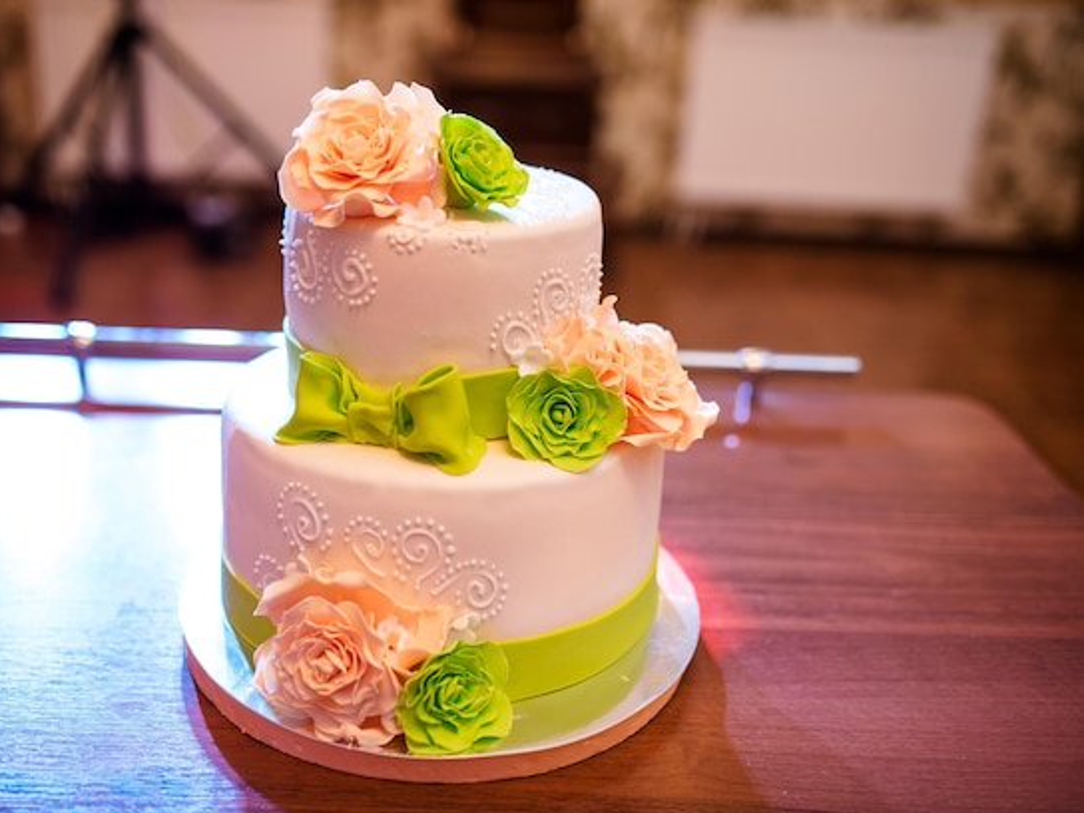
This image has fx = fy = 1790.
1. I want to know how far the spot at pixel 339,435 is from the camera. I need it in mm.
992 mm
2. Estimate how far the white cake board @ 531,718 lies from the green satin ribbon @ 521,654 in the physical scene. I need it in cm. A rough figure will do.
4 cm
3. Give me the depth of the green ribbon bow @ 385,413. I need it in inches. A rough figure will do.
38 in
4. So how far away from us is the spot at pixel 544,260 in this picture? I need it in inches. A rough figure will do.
38 in
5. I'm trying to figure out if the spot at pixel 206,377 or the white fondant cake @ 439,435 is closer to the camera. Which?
the white fondant cake @ 439,435
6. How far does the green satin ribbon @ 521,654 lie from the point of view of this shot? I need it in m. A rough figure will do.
1.00 m
